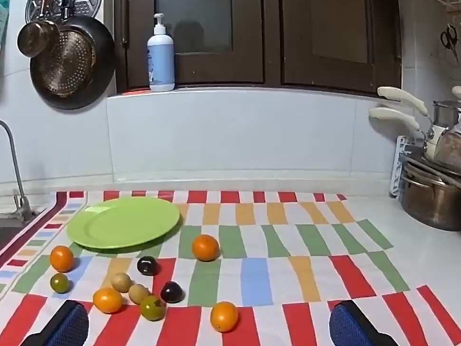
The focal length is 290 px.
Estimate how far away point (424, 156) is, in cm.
54.5
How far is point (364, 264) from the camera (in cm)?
40.9
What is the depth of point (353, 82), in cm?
63.7
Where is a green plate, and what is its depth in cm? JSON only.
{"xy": [124, 223], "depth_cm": 55.1}
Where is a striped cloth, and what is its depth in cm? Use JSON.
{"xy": [196, 345], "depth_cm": 29.0}
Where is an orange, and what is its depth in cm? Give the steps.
Location: (223, 316)
Endpoints: (210, 317), (239, 317)
Size in pixels = 239 - 210 = 29 px
Real size ~ 3.2 cm
Distance = focal length * real size / size in pixels = 290 * 3.2 / 29 = 32.0 cm
